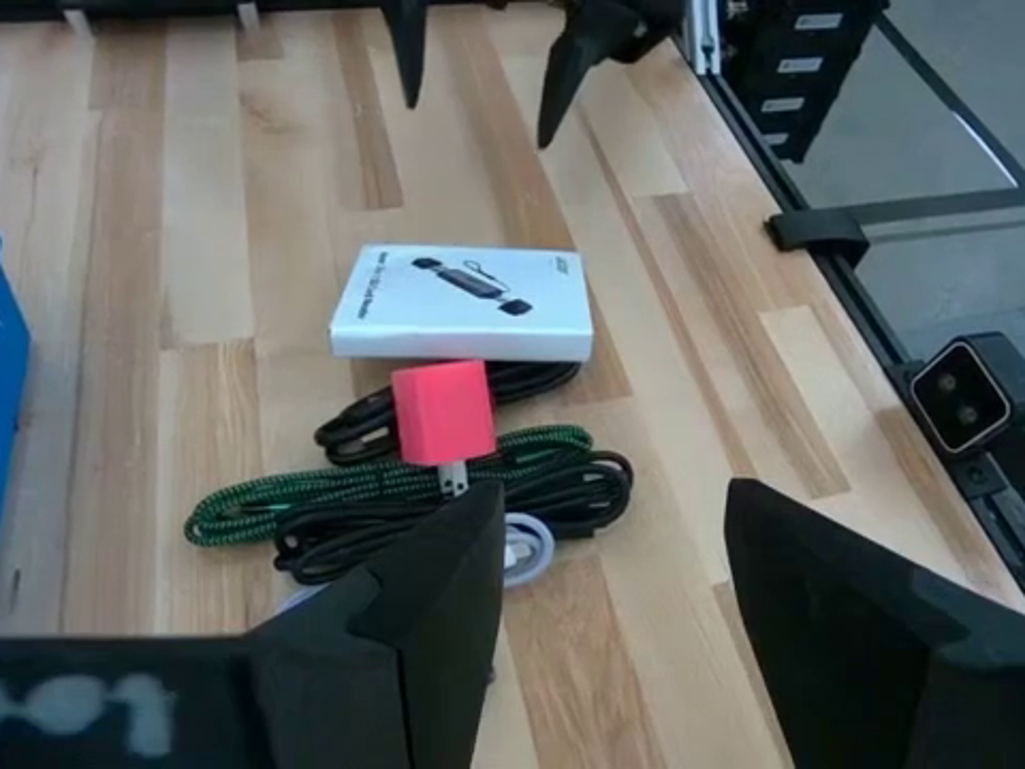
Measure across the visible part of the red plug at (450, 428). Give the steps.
Physical span ≈ 3.8 cm
Edge pixels: (399, 436), (492, 423)
Span in pixels = √((492 − 399)² + (436 − 423)²) = 94 px
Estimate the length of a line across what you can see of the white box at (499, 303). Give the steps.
Physical span ≈ 11.5 cm
Edge pixels: (341, 300), (589, 306)
Span in pixels = √((589 − 341)² + (306 − 300)²) = 248 px
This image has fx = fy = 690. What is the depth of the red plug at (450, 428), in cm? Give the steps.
Distance = focal length × physical span / span in pixels = 690 × 3.8 / 94 = 27.9 cm
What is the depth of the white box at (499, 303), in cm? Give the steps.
Distance = focal length × physical span / span in pixels = 690 × 11.5 / 248 = 32.0 cm
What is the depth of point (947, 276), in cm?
173.8
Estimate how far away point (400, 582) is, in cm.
7.1
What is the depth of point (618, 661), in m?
0.278
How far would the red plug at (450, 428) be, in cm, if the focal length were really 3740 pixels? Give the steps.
Distance = focal length × physical span / span in pixels = 3740 × 3.8 / 94 = 151.2 cm
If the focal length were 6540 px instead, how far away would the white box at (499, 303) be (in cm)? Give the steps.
Distance = focal length × physical span / span in pixels = 6540 × 11.5 / 248 = 303.3 cm
